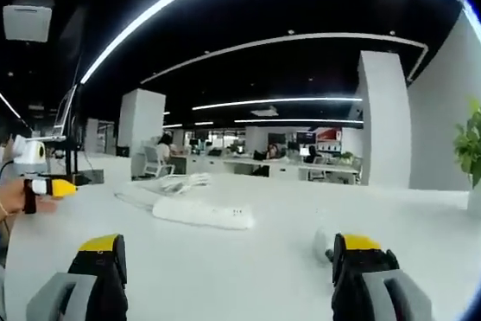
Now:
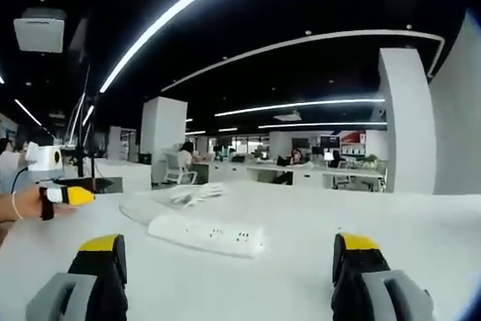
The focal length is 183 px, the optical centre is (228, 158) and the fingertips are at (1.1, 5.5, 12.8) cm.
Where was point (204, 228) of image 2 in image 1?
[204, 208]
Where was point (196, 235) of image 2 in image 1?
[197, 214]
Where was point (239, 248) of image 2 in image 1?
[235, 223]
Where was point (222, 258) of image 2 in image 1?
[219, 233]
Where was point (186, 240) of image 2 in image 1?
[188, 218]
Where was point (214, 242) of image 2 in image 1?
[213, 219]
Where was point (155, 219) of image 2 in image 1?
[157, 203]
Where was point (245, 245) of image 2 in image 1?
[240, 220]
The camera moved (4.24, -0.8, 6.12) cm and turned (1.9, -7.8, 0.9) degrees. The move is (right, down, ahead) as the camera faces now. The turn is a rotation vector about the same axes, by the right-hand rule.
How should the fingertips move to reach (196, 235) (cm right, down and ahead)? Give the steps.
Match in image 1: (197, 214)
Lens distortion: small
Corrected for the turn = (197, 214) rotated by (-1.9, 7.8, -0.9) degrees = (223, 220)
Parallax in x = 223 − 196 = 27 px
Pixels from centre = 223 − 228 = -5 px
Depth = (focal length × move right − pixels from centre × move ahead) ÷ parallax = (183 × 4.24 − (-5) × 6.12) ÷ 27 = (775.92 − (-30.6)) ÷ 27 = 806.52 ÷ 27 = 29.9 cm
Right of the camera ≈ -5.7 cm
Down from the camera ≈ 13.7 cm
From the fingertips = (right, down, depth) − fingertips = (-5.7, 13.7, 29.9) − (1.1, 5.5, 12.8) = (-6.8, 8.2, 17.1) cm
Between the fingers? no
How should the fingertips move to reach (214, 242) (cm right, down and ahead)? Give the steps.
Match in image 1: (213, 219)
Lens distortion: small
Corrected for the turn = (213, 219) rotated by (-1.9, 7.8, -0.9) degrees = (239, 226)
Parallax in x = 239 − 214 = 25 px
Pixels from centre = 239 − 228 = 11 px
Depth = (focal length × move right − pixels from centre × move ahead) ÷ parallax = (183 × 4.24 − 11 × 6.12) ÷ 25 = (775.92 − 67.32) ÷ 25 = 708.6 ÷ 25 = 28.3 cm
Right of the camera ≈ -2.4 cm
Down from the camera ≈ 14.2 cm
From the fingertips = (right, down, depth) − fingertips = (-2.4, 14.2, 28.3) − (1.1, 5.5, 12.8) = (-3.5, 8.7, 15.5) cm
Between the fingers? no
